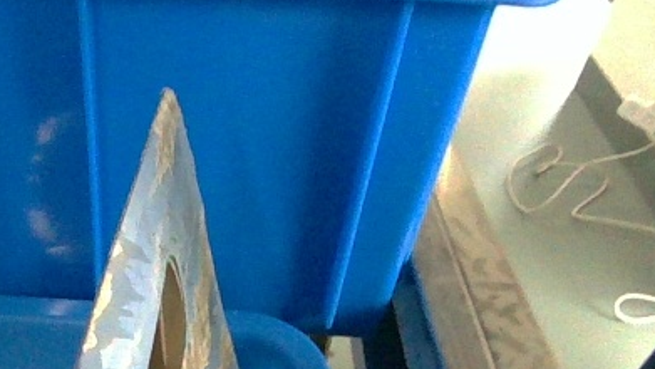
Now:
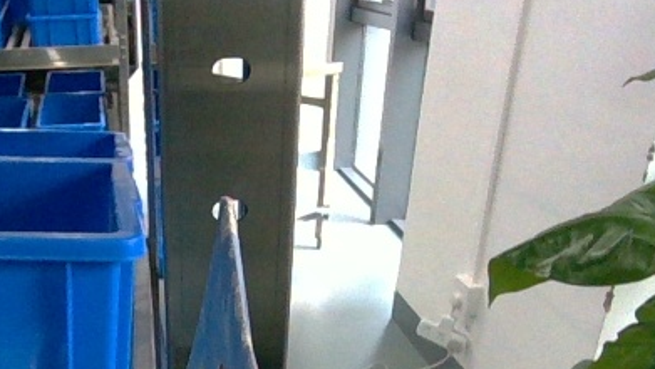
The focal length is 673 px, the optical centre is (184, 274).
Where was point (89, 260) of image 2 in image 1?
[450, 0]
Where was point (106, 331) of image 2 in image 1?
[436, 134]
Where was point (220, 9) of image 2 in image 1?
out of view
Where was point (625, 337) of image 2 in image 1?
out of view
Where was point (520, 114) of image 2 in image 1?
out of view
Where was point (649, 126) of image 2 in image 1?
out of view
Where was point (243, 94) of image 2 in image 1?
out of view
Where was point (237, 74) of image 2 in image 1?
out of view
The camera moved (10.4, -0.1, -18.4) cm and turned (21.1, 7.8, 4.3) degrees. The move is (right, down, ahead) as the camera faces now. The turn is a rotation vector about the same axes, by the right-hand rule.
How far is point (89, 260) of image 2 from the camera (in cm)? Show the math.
Same point in image 1: (450, 0)
Lens distortion: small
Without the rotation = (450, 0) rotated by (-21.1, -7.8, -4.3) degrees = (323, 254)
Disparity in x = 323 - 89 = 234 px
Pixels from centre = 323 - 184 = 139 px
Depth = (focal length × move right - pixels from centre × move ahead) / disparity = (673 × 10.4 - 139 × (-18.4)) / 234 = (6999.2 - (-2557.6)) / 234 = 9556.8 / 234 = 40.8 cm
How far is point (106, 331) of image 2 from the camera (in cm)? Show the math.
Same point in image 1: (436, 134)
Lens distortion: small
Without the rotation = (436, 134) rotated by (-21.1, -7.8, -4.3) degrees = (332, 371)
Disparity in x = 332 - 106 = 226 px
Pixels from centre = 332 - 184 = 148 px
Depth = (focal length × move right - pixels from centre × move ahead) / disparity = (673 × 10.4 - 148 × (-18.4)) / 226 = (6999.2 - (-2723.2)) / 226 = 9722.4 / 226 = 43.0 cm
